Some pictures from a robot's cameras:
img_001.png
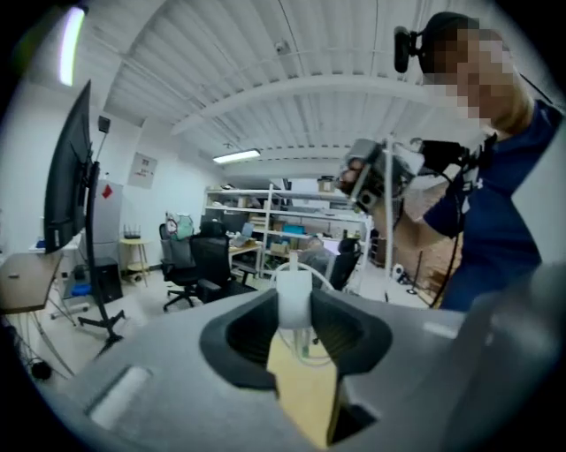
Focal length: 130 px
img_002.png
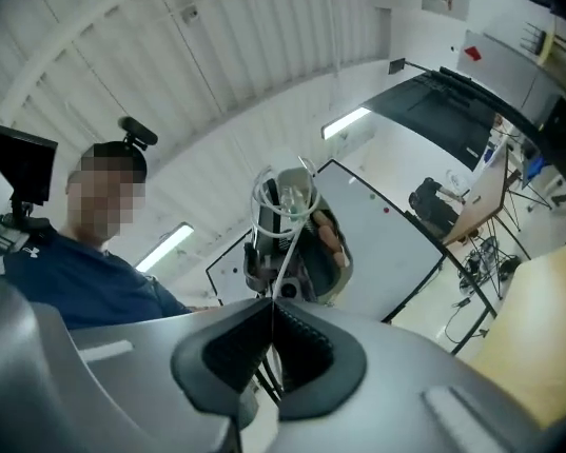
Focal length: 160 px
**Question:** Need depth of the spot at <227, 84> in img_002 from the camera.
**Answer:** 1.16 m

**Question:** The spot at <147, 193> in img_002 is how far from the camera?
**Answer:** 1.44 m

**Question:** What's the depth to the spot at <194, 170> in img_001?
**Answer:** 2.64 m

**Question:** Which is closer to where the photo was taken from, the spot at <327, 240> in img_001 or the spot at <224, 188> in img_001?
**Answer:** the spot at <327, 240> in img_001

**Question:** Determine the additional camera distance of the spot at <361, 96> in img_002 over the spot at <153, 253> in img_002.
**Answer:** 0.59 m

